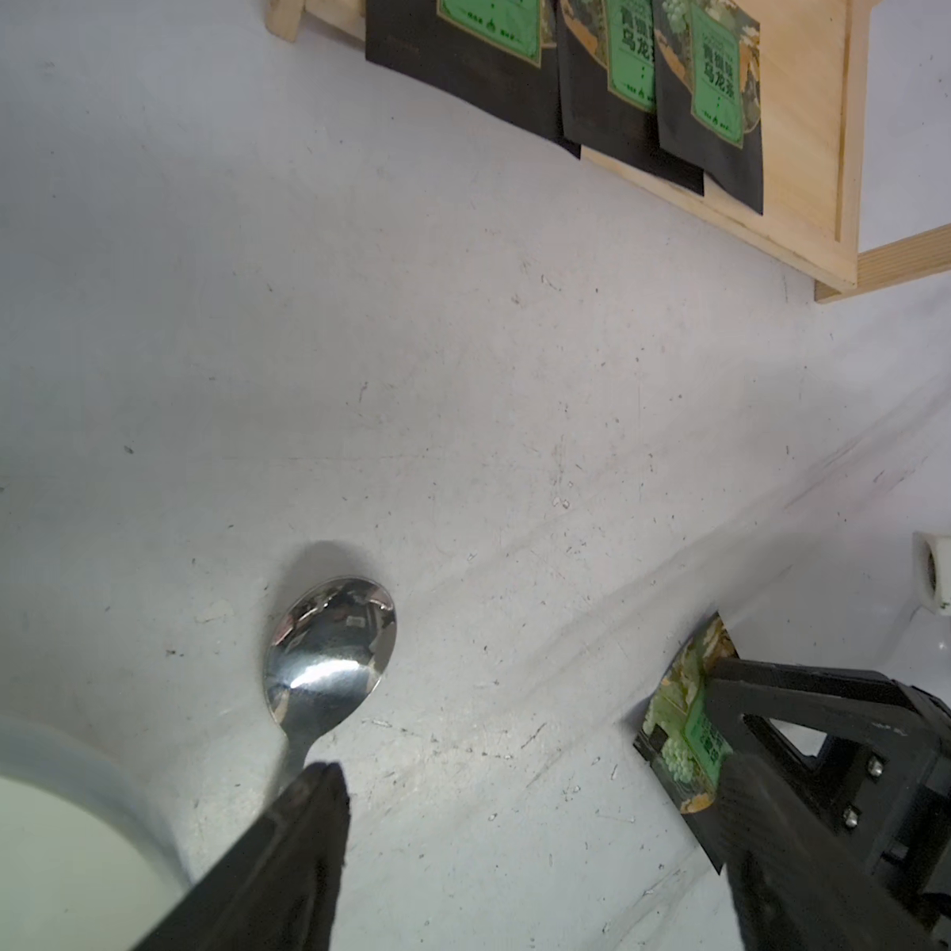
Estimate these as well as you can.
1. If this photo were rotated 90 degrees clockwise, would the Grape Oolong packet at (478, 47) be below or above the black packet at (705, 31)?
above
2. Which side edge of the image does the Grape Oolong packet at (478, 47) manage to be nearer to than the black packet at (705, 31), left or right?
left
